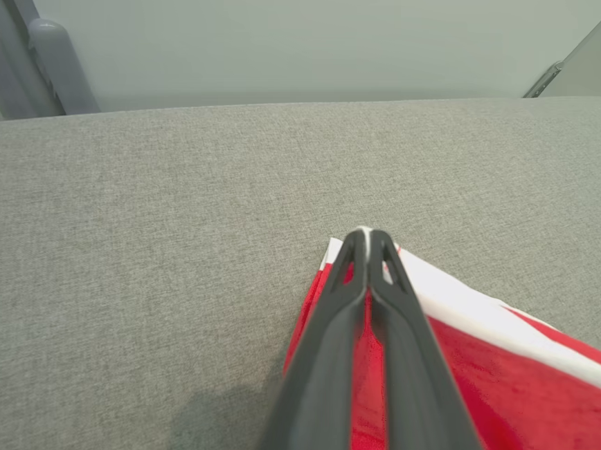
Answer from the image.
<question>Estimate, in the real 3D scene, the distance from the surface at 343,62 to the surface at 268,84. [centimetres] Answer in JSON.</question>
<answer>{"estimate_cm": 11.9}</answer>
<question>How far does the surface at 361,76 lie from the point of view of this shot (centimetres)? Answer in JSON.</question>
<answer>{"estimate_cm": 53.3}</answer>
<question>When you look at this photo, can you tell me which of the two, the surface at 516,136 or the surface at 343,62, is positioned farther away from the camera that took it? Answer in JSON.</question>
<answer>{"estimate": "surface at 343,62"}</answer>
<question>In this image, which is closer: the surface at 268,84 or the surface at 97,237? Answer in JSON.</question>
<answer>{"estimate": "surface at 97,237"}</answer>
<question>Say the depth of the surface at 273,207. [centimetres] Answer in JSON.</question>
<answer>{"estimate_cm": 20.7}</answer>
<question>Along the viewing direction, how far away is the surface at 100,318 (centimetres)? Answer in JSON.</question>
<answer>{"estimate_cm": 16.5}</answer>
